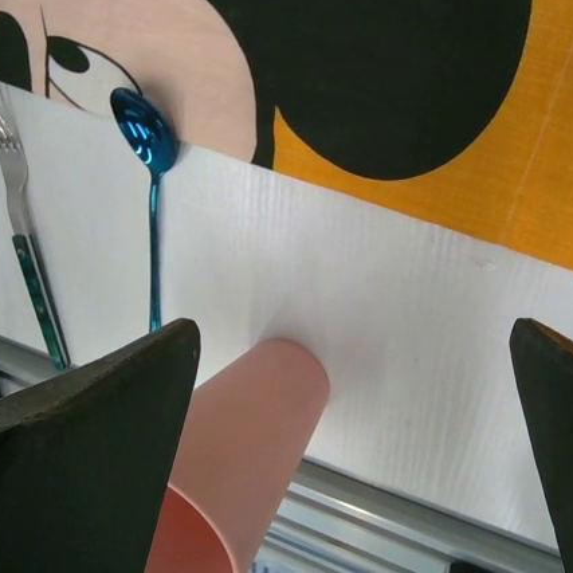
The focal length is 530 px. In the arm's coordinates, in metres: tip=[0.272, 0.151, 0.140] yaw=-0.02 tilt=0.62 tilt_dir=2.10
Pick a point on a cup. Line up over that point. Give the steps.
Cup: pixel (239, 452)
Where the gripper would land: (443, 213)
Gap right in the picture ≈ -0.068 m
Gap up in the picture ≈ -0.094 m
Picture right, in the arm's axes = (cos(yaw), sin(yaw)) = (cos(-0.02), sin(-0.02)) = (1.000, -0.020)
Picture up, in the arm's axes = (-sin(yaw), cos(yaw)) = (0.020, 1.000)
Move = gap right × picture right + gap up × picture up = -0.068 × (1.000, -0.020) + (-0.094) × (0.020, 1.000) = (-0.070, -0.093) m
Target = tip + move = (0.272, 0.151) + (-0.070, -0.093) = (0.202, 0.058) m
Distance to move = √((-0.070)² + (-0.093)²) = 0.116 m
Lined up before moving (within 0.02 m)? 0.116 ≥ 0.02, so no
